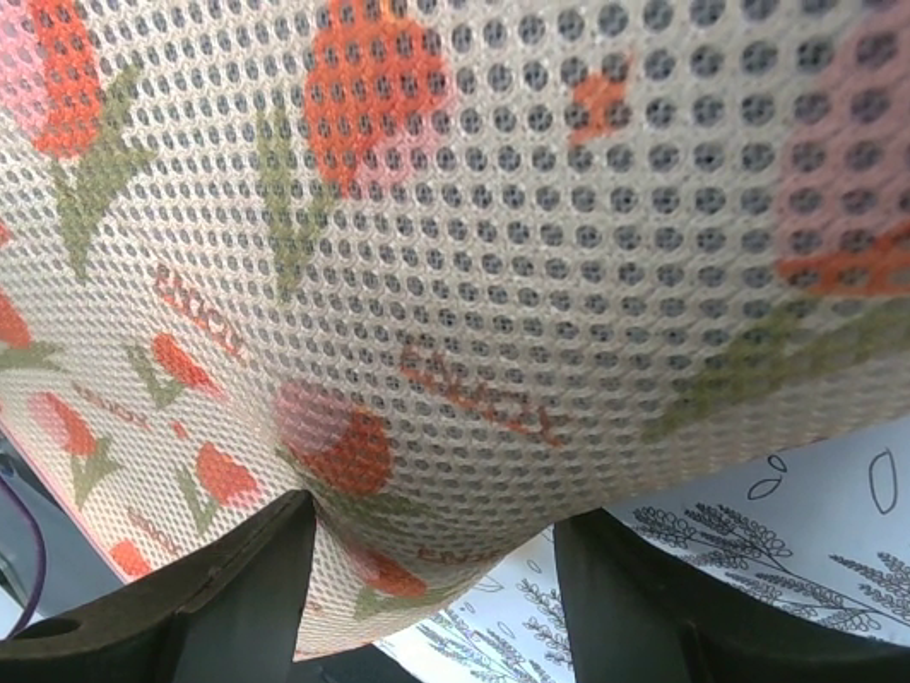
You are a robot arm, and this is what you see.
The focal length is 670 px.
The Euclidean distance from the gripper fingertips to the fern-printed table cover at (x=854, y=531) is 8.1 cm.
